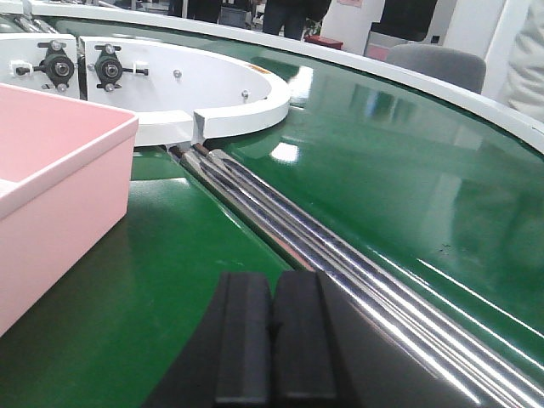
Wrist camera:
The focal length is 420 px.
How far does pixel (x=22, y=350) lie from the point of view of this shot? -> roughly 26.9 cm
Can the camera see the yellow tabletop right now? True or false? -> false
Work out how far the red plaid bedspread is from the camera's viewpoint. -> can't see any red plaid bedspread
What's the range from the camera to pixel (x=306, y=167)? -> roughly 61.3 cm
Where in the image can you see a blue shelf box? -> no blue shelf box visible
